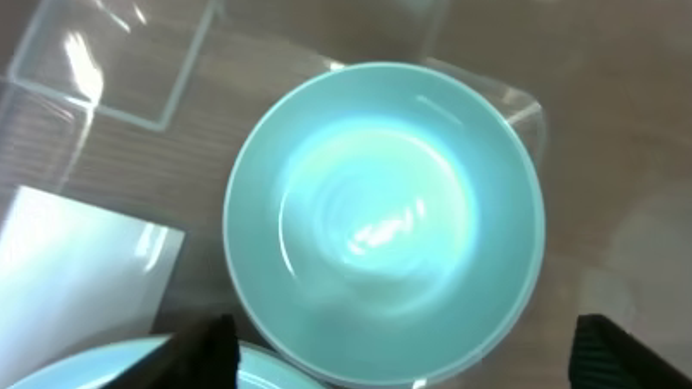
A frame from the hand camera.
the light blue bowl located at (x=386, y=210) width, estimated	11.9cm
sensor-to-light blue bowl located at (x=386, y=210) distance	24.6cm
